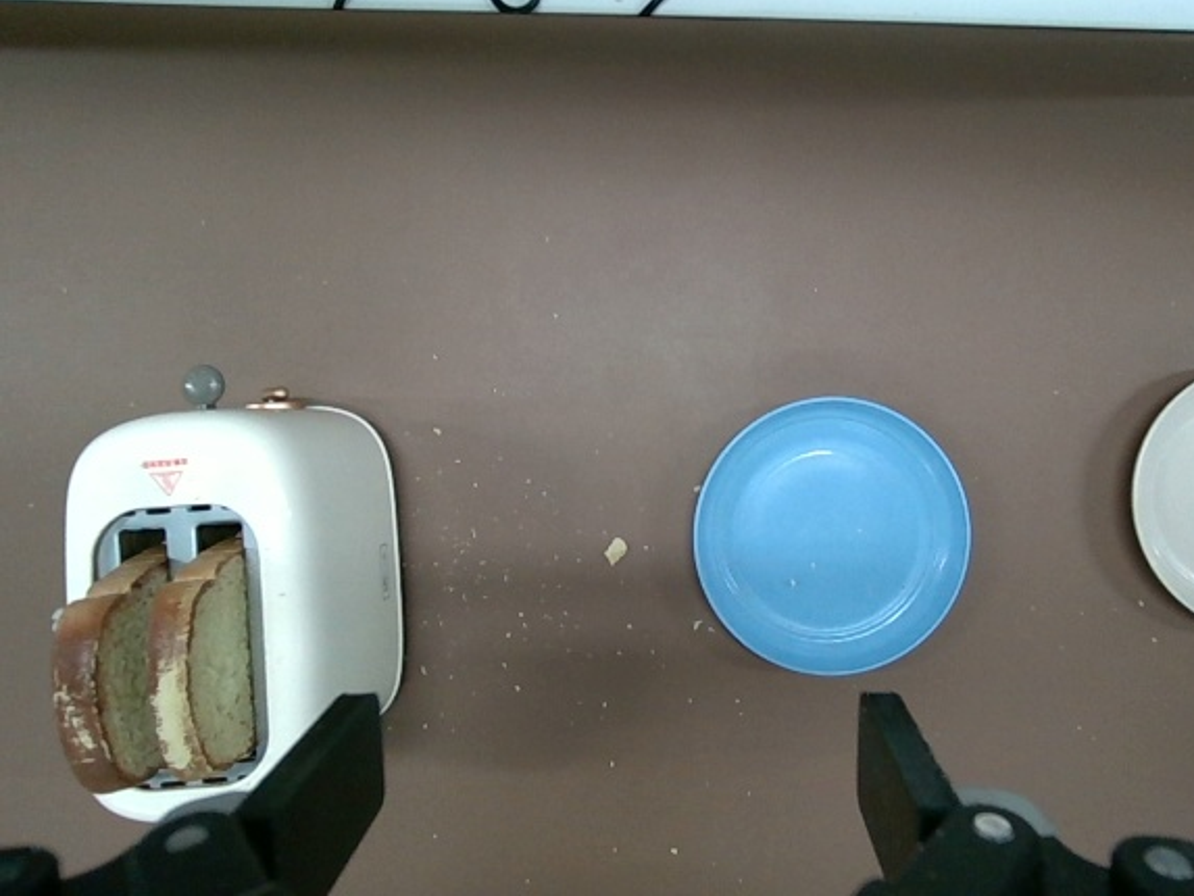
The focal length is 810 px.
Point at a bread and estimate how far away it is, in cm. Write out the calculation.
Position in the image: (98, 665)
Endpoints: (102, 791), (112, 574)
Size in the image = sqrt((112 - 102)^2 + (791 - 574)^2) = 217 px
True size: about 10.1 cm
Distance from the camera = focal length * true size / size in the image = 810 * 10.1 / 217 = 37.7 cm
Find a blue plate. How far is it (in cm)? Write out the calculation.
Position in the image: (830, 519)
Endpoints: (694, 536), (969, 536)
Size in the image = 969 - 694 = 275 px
True size: about 19.7 cm
Distance from the camera = focal length * true size / size in the image = 810 * 19.7 / 275 = 58.0 cm
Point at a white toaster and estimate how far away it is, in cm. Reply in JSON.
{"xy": [288, 474], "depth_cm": 44.1}
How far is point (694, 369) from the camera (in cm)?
59.8
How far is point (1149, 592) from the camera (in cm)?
60.0
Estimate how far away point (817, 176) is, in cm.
60.2
